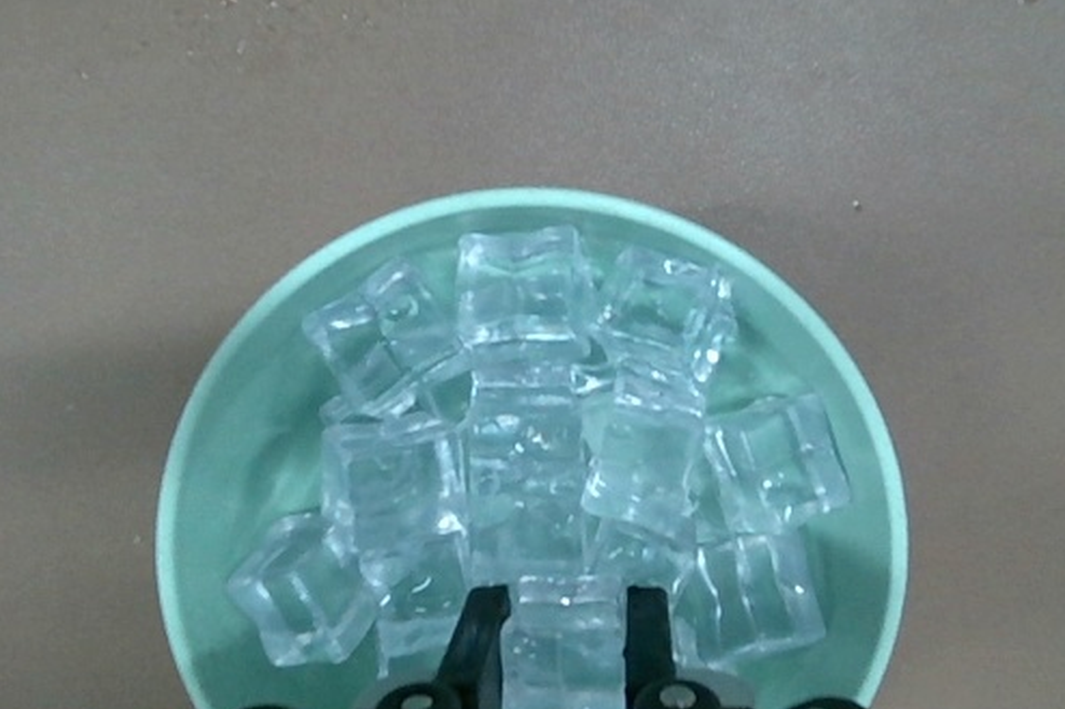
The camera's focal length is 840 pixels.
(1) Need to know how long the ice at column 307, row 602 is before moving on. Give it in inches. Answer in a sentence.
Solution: Physically, the ice at column 307, row 602 is about 1.1 inches in length.
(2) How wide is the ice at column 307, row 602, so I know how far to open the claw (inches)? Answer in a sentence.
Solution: A grasp on the ice at column 307, row 602 requires a jaw opening of about 0.8 inches.
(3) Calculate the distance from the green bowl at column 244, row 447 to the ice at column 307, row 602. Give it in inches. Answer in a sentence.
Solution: The distance of the green bowl at column 244, row 447 from the ice at column 307, row 602 is about 1.3 inches.
